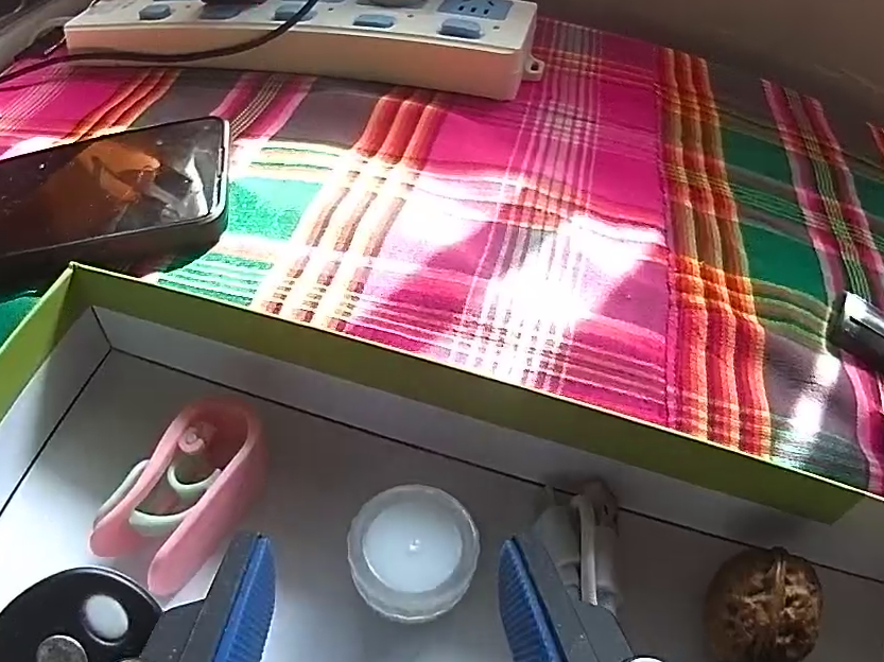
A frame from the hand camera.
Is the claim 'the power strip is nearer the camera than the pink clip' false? yes
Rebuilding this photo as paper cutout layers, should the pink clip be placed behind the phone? no
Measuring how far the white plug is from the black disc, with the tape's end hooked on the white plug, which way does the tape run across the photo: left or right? left
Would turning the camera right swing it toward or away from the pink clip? away from
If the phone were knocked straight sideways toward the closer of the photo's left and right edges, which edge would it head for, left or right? left
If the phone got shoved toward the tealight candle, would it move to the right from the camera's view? yes
